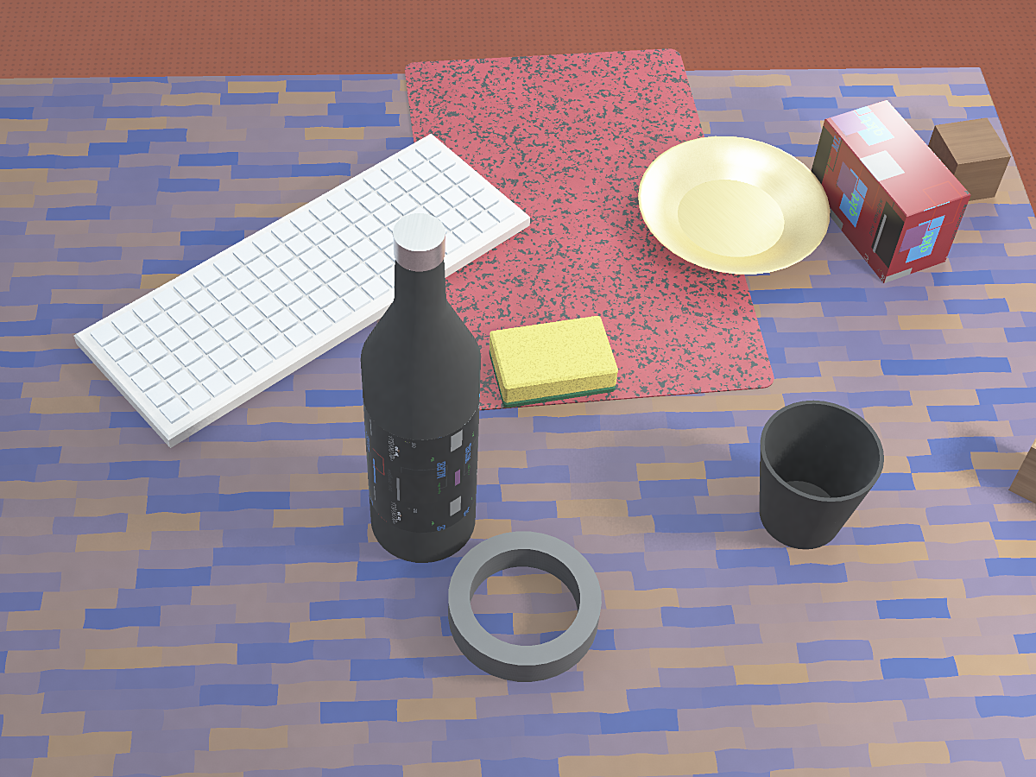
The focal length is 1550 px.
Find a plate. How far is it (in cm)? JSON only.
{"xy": [734, 205], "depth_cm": 132.2}
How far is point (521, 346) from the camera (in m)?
1.187
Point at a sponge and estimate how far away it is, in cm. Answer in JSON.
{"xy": [552, 362], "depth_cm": 117.9}
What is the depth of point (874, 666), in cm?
106.4
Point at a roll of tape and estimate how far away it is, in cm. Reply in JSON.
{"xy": [518, 656], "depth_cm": 103.1}
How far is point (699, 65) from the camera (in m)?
2.591
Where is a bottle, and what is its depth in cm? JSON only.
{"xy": [421, 406], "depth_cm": 95.2}
